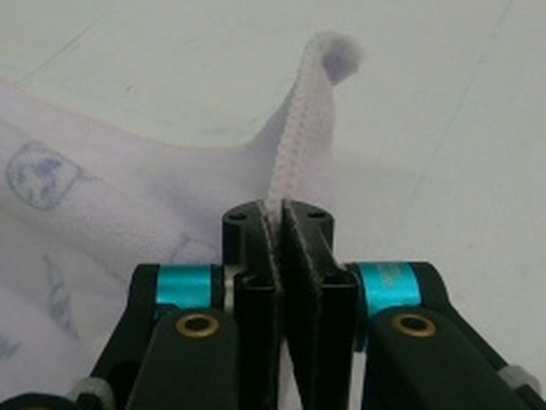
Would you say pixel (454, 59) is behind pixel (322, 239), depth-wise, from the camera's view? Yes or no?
yes
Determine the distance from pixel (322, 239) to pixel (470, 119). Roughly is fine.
roughly 0.15 m
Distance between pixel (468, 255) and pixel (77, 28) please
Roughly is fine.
roughly 0.24 m
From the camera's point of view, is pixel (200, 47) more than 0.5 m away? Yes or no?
no
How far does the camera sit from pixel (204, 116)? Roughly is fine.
roughly 0.23 m
